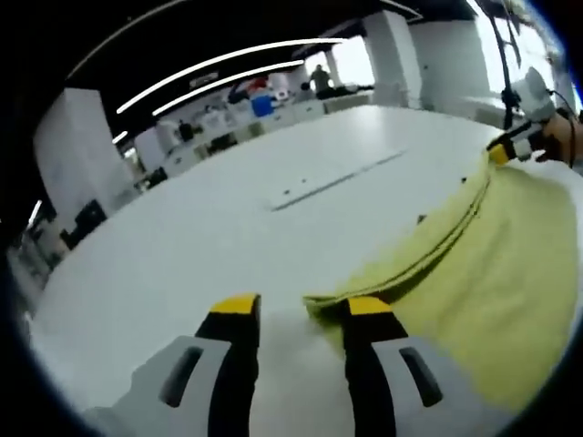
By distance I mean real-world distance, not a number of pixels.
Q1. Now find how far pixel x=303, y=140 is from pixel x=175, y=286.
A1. 18.5 in

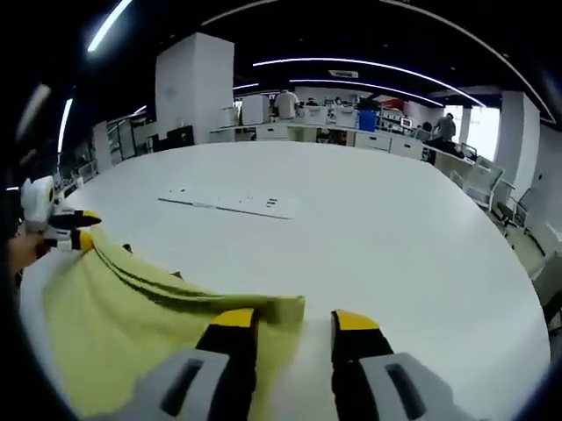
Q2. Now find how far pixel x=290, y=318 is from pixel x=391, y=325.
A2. 3.1 in

